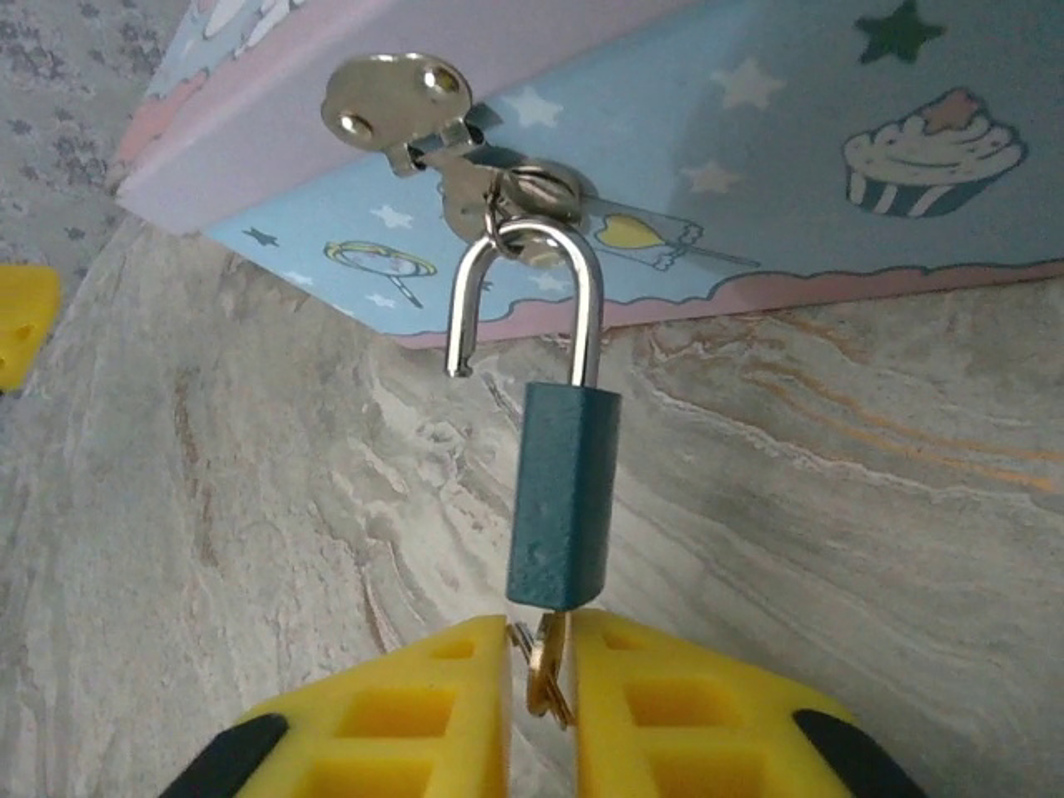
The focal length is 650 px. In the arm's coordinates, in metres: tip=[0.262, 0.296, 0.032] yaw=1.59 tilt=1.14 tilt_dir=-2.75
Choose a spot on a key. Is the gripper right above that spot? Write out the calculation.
Key: at (547, 679)
Going straight down, the gripper lands at: (605, 660)
Error right in the picture ≈ 0.008 m, ignoring height (the point only appears left of the landing spot because of the viewpoint)
Error up in the picture ≈ -0.006 m
Picture right, in the arm's axes = (cos(yaw), sin(yaw)) = (cos(1.59), sin(1.59)) = (-0.019, 1.000)
Picture up, in the arm's axes = (-sin(yaw), cos(yaw)) = (-1.000, -0.019)
Move = error right × picture right + error up × picture up = 0.008 × (-0.019, 1.000) + (-0.006) × (-1.000, -0.019) = (0.006, 0.008) m
Goal = tip + move = (0.262, 0.296) + (0.006, 0.008) = (0.268, 0.304) m
Length of the move = √(0.006² + 0.008²) = 0.010 m
Lined up (within 0.02 m)? 0.010 < 0.02, so yes
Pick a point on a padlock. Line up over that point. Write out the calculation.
Padlock: at (562, 494)
Going straight down, the gripper lands at: (605, 660)
Error right in the picture ≈ 0.020 m, ignoring height (the point only appears left of the landing spot because of the viewpoint)
Error up in the picture ≈ 0.012 m
Picture right, in the arm's axes = (cos(yaw), sin(yaw)) = (cos(1.59), sin(1.59)) = (-0.019, 1.000)
Picture up, in the arm's axes = (-sin(yaw), cos(yaw)) = (-1.000, -0.019)
Move = error right × picture right + error up × picture up = 0.020 × (-0.019, 1.000) + 0.012 × (-1.000, -0.019) = (-0.012, 0.020) m
Goal = tip + move = (0.262, 0.296) + (-0.012, 0.020) = (0.250, 0.316) m
Length of the move = √((-0.012)² + 0.020²) = 0.023 m
Lined up before moving (within 0.02 m)? 0.023 ≥ 0.02, so no
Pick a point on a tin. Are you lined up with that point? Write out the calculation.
Tin: at (798, 183)
Going straight down, the gripper lands at: (605, 660)
Error right in the picture ≈ 0.053 m
Error up in the picture ≈ 0.044 m
Picture right, in the arm's axes = (cos(yaw), sin(yaw)) = (cos(1.59), sin(1.59)) = (-0.019, 1.000)
Picture up, in the arm's axes = (-sin(yaw), cos(yaw)) = (-1.000, -0.019)
Move = error right × picture right + error up × picture up = 0.053 × (-0.019, 1.000) + 0.044 × (-1.000, -0.019) = (-0.045, 0.052) m
Goal = tip + move = (0.262, 0.296) + (-0.045, 0.052) = (0.217, 0.348) m
Length of the move = √((-0.045)² + 0.052²) = 0.069 m
Lined up (within 0.02 m)? 0.069 ≥ 0.02, so no
